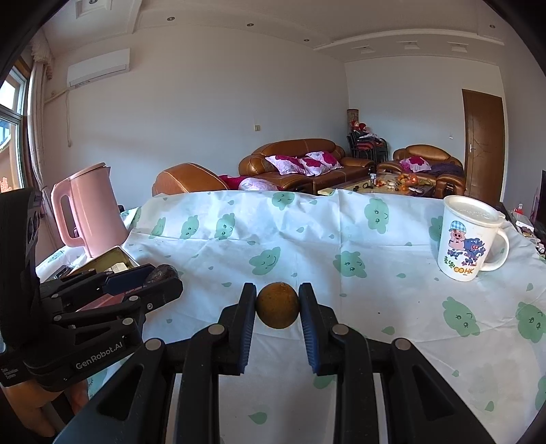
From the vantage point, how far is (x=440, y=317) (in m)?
0.163

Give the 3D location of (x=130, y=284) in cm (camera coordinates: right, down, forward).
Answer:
(-13.1, 4.4, 15.3)

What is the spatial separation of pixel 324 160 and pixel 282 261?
114.17 inches

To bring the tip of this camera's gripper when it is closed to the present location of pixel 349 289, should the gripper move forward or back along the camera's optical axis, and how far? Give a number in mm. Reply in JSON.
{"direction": "forward", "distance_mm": 100}

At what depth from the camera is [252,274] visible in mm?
283

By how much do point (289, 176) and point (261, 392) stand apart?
2284 mm

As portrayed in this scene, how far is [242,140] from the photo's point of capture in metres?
2.667

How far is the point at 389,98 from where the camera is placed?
3.069 meters

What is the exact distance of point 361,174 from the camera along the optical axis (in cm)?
296.2

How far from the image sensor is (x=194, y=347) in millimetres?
63

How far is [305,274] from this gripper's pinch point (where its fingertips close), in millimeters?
137

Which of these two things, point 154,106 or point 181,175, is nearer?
point 181,175

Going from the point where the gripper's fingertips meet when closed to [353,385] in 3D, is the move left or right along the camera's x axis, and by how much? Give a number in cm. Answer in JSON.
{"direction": "right", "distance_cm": 2.1}

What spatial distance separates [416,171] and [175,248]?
3.340 meters

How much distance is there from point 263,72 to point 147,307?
345.8 centimetres

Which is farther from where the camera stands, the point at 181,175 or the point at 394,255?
the point at 181,175

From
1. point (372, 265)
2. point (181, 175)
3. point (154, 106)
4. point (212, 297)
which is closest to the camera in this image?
point (212, 297)

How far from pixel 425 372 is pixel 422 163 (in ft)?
11.804

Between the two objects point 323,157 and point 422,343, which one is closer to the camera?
point 422,343

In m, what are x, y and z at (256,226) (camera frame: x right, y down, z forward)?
(-0.037, -0.017, 0.392)

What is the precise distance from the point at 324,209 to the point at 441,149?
3866 millimetres

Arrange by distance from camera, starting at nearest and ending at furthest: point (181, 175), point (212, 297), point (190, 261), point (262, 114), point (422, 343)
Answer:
point (422, 343) → point (212, 297) → point (190, 261) → point (181, 175) → point (262, 114)

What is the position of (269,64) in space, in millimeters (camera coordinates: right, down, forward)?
(-94, -2689, 2478)

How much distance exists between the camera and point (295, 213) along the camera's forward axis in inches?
14.38

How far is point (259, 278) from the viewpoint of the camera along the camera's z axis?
0.272 m

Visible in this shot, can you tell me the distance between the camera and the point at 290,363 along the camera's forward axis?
0.516ft

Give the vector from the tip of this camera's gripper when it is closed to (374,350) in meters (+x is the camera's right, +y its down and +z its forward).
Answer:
(0.037, 0.008, -0.064)
